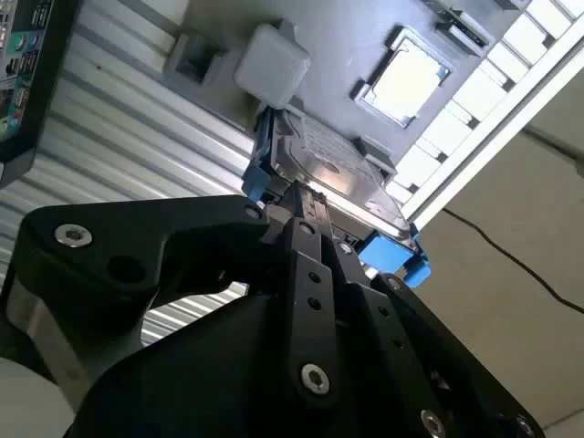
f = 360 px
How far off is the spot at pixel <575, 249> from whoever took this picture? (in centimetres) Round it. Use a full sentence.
The range from the camera to the spot at pixel <575, 249> is 144 cm.

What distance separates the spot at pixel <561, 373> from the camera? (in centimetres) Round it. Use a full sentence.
In this image, the depth of the spot at pixel <561, 373> is roughly 194 cm.

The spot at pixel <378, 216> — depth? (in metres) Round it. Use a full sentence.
The spot at pixel <378, 216> appears at a camera distance of 0.19 m.

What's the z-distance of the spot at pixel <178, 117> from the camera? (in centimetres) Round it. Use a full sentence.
From where the picture was taken, the spot at pixel <178, 117> is about 31 cm away.

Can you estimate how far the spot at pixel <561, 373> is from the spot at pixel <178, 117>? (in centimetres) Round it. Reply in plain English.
Straight-line distance, the spot at pixel <178, 117> to the spot at pixel <561, 373>: 244 cm.

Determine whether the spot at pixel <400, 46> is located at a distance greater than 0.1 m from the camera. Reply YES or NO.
YES

